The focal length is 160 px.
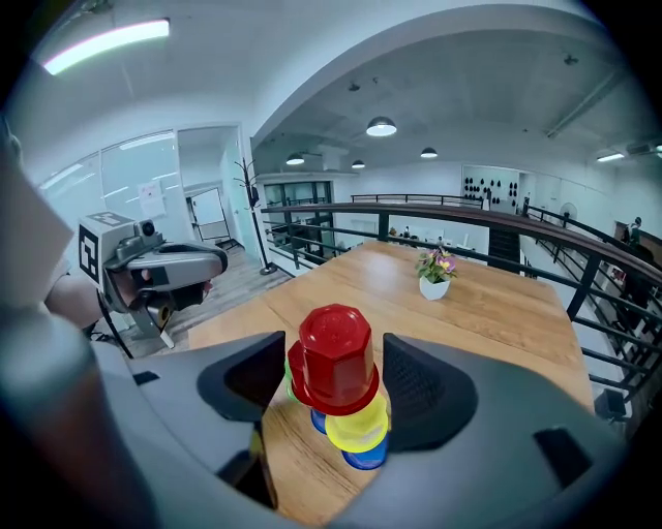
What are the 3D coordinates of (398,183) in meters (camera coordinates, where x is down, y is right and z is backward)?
(-2.881, 2.490, -5.283)

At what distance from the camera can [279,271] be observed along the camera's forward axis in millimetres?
2460

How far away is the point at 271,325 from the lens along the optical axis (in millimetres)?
390

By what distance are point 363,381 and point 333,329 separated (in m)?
0.038

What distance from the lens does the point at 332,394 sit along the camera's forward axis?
72 millimetres

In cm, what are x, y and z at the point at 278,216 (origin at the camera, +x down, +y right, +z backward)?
(-139.9, -170.6, -477.0)

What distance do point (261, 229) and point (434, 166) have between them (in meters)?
5.478

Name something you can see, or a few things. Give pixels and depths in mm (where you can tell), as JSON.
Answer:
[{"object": "yellow cup", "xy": [358, 426]}, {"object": "blue cup", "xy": [365, 455]}, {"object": "red cup", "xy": [336, 355], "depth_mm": 68}]

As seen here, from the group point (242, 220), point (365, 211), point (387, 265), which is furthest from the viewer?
point (242, 220)

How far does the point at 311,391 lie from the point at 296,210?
1.813 meters

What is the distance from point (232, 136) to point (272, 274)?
2388mm

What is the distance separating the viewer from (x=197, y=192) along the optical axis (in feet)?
10.823

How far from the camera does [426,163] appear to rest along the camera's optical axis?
4.275m

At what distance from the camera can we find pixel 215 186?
349.1 centimetres

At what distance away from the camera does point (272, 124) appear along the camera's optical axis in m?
1.621

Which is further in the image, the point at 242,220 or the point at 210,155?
the point at 210,155

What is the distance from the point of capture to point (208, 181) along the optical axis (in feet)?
10.659

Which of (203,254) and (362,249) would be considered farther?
(362,249)
